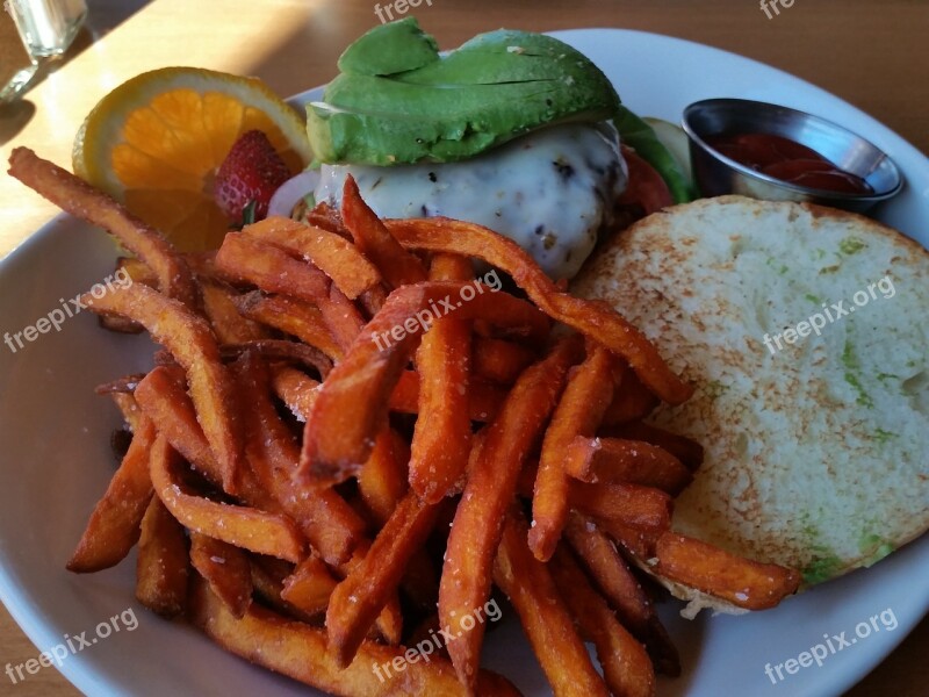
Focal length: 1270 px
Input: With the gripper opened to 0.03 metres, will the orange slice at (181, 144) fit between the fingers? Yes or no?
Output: no
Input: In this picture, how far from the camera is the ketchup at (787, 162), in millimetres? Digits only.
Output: 405
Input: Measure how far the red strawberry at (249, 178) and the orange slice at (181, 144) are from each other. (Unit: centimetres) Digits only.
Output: 2.4
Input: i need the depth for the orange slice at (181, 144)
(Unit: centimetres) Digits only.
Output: 40.4
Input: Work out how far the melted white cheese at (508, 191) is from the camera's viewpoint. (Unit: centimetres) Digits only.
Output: 35.8
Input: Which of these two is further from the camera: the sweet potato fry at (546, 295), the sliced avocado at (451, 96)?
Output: sliced avocado
